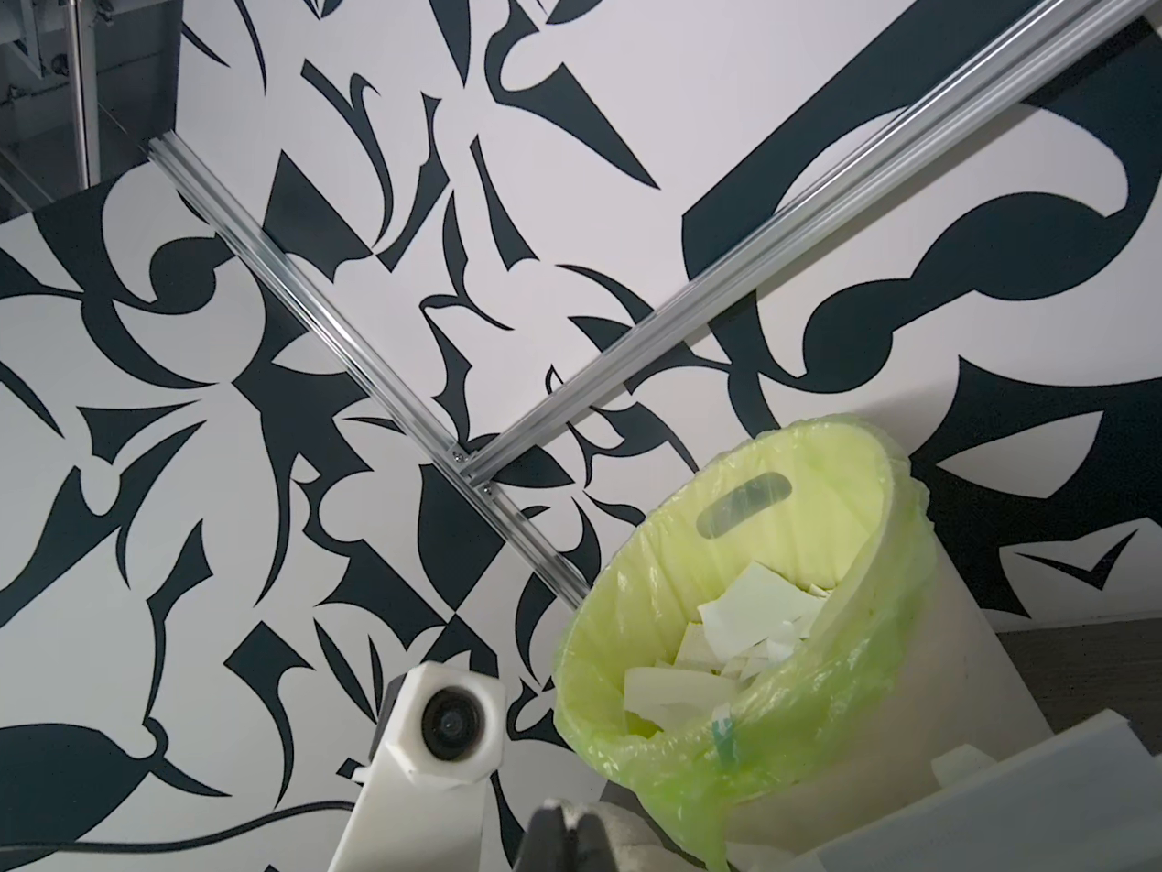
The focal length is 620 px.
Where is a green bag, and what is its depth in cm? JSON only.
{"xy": [812, 500], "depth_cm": 48.3}
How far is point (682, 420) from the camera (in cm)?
64.7
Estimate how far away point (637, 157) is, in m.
0.491
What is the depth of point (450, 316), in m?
0.709
